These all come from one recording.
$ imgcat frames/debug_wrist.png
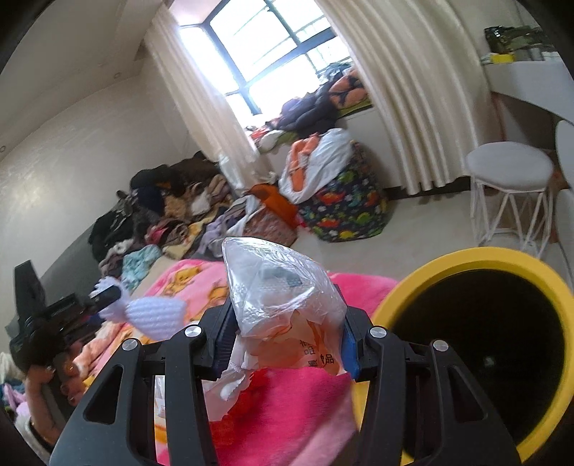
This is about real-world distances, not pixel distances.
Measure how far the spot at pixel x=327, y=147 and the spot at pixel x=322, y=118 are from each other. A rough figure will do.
0.4 m

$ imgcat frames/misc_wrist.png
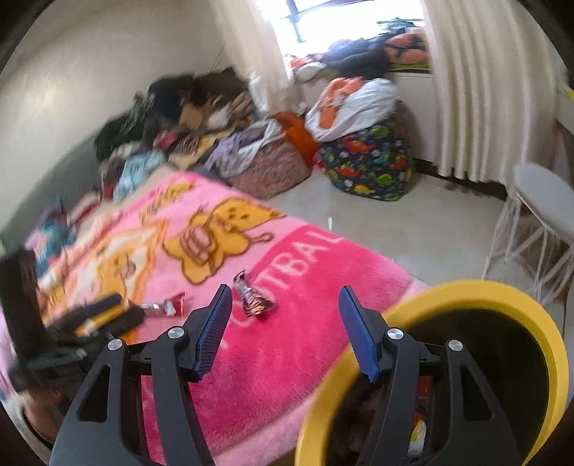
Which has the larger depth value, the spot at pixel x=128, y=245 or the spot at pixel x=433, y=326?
the spot at pixel x=128, y=245

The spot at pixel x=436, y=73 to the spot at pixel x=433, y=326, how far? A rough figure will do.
1.1 m

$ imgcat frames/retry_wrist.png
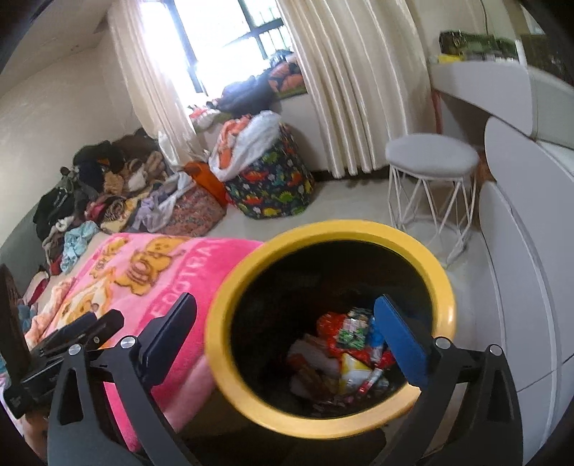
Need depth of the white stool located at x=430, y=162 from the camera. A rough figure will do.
0.5 m

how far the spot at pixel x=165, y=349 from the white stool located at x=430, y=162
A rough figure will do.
0.7 m

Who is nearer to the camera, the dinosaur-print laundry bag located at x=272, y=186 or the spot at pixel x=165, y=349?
the spot at pixel x=165, y=349

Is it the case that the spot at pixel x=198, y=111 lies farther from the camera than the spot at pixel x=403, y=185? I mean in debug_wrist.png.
yes

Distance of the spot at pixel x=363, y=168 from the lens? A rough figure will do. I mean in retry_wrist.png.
1.2 m

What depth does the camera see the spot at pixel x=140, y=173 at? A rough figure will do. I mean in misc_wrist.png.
1.1 m

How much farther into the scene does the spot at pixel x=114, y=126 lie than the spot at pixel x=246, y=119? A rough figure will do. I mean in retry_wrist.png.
0.7 m

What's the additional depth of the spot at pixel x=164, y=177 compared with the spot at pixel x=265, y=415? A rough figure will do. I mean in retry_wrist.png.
1.6 m

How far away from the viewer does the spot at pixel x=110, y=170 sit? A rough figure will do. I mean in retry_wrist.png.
1.3 m

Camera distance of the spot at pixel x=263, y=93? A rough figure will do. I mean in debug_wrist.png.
2.1 m

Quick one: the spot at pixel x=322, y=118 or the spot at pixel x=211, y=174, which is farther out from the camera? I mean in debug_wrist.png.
the spot at pixel x=211, y=174

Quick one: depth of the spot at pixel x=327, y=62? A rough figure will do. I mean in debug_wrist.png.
1.6 m

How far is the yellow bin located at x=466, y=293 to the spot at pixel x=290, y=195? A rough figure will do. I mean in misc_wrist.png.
1.3 m

